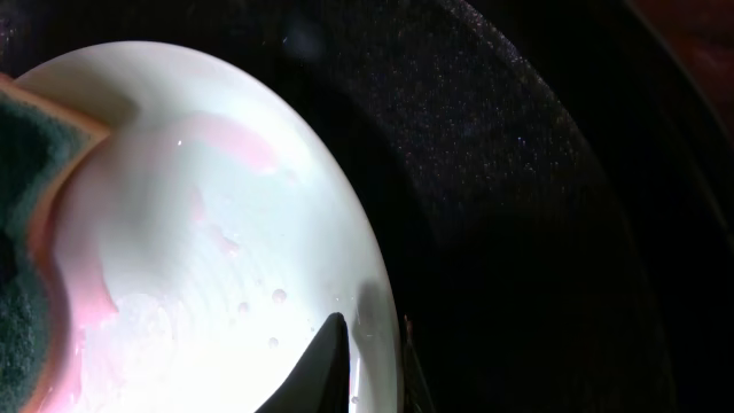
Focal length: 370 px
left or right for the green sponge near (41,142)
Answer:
Left.
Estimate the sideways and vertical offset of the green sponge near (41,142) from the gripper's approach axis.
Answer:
Left: 103 millimetres, then up: 40 millimetres.
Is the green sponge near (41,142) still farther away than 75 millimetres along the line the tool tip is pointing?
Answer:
No.
